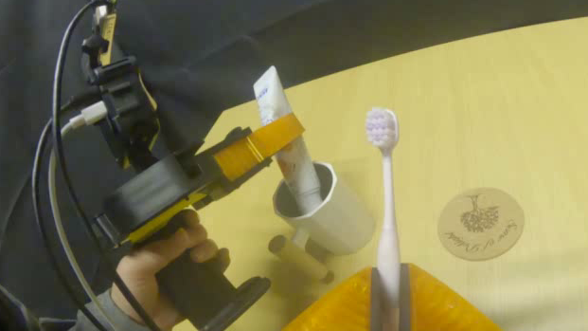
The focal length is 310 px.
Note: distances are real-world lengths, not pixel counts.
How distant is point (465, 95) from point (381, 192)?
0.23 metres

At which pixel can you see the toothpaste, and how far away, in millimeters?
(276, 104), 277 millimeters

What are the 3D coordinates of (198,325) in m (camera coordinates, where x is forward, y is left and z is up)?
(0.182, 0.078, -0.126)

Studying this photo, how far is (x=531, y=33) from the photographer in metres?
0.43

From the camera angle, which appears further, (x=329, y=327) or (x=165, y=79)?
(x=165, y=79)

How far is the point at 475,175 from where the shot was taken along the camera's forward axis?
32.1cm

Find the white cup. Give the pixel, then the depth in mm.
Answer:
[338,221], 302 mm

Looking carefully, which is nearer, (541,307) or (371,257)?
(541,307)

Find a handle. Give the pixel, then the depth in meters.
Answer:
(300, 257), 0.279 meters

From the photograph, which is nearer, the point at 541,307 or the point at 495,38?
the point at 541,307

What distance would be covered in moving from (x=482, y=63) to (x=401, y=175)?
12.09 inches

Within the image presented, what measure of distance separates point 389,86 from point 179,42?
2.219 feet

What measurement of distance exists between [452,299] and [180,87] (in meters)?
1.05

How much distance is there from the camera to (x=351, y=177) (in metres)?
0.44

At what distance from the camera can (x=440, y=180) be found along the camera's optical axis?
0.35m

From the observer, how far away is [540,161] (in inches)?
10.81

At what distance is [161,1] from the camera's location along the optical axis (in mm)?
751

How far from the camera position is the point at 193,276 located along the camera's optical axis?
205 mm

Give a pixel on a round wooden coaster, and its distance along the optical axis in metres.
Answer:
(480, 225), 0.277 metres

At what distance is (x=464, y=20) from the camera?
0.48 meters

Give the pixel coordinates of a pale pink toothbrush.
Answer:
(384, 172)

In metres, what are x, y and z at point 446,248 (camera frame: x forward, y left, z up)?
(0.284, -0.155, -0.105)
